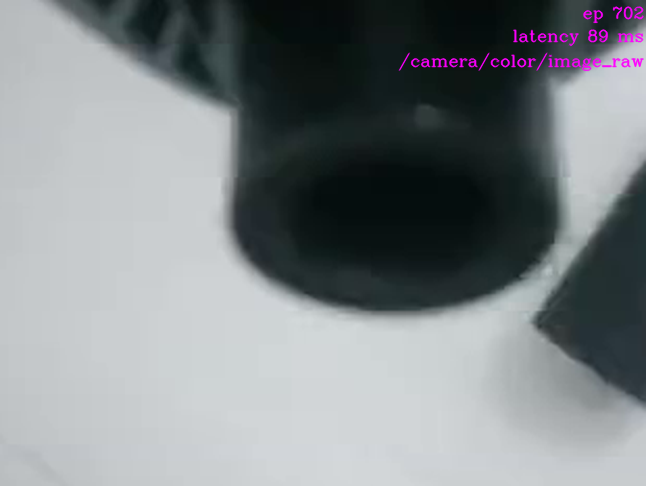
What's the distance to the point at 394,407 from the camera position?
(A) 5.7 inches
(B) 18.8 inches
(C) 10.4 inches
C

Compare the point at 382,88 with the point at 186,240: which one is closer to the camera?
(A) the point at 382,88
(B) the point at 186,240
A

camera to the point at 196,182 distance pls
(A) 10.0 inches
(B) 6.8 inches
A

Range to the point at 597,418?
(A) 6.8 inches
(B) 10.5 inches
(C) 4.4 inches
B

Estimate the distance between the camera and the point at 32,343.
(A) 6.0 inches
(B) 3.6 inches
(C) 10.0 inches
C

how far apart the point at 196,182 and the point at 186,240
0.6 inches

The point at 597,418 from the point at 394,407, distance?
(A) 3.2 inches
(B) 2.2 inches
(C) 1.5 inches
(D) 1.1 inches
B

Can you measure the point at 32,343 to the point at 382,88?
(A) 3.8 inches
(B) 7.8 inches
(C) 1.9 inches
B

